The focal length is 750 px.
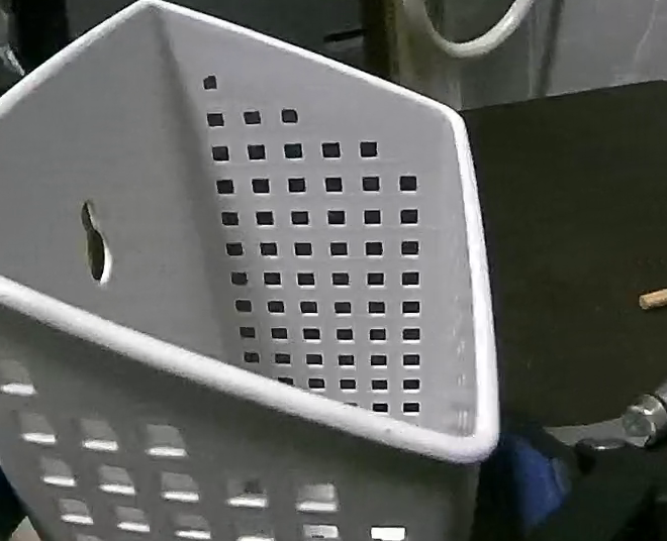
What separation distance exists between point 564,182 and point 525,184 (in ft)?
0.08

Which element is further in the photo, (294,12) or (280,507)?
(294,12)

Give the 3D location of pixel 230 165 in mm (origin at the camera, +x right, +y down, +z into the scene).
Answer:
(-27, -28, 201)

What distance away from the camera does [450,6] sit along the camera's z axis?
80.0 centimetres

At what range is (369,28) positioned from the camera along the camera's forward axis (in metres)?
0.90

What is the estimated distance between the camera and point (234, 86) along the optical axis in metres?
0.19

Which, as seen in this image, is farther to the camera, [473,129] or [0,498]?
[473,129]

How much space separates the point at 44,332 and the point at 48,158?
55mm

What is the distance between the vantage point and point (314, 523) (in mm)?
107

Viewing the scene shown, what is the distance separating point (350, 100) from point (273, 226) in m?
0.04

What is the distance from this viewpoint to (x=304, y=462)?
0.10m

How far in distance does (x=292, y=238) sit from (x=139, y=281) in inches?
2.00

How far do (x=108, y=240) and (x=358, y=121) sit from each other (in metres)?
0.07

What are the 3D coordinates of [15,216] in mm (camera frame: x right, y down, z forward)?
(-54, -9, 122)

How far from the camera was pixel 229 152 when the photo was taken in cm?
19.9

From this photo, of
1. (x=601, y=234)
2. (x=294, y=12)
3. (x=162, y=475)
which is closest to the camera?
(x=162, y=475)

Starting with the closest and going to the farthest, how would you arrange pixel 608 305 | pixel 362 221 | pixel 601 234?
1. pixel 362 221
2. pixel 608 305
3. pixel 601 234

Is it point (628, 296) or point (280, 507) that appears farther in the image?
point (628, 296)

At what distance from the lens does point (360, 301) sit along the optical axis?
0.21 m

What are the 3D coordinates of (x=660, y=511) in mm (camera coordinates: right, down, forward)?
(44, 33, 92)

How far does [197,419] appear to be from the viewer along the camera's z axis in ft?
0.31

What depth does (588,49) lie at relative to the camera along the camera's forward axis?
0.73 metres

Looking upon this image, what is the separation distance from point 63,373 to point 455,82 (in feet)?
2.60
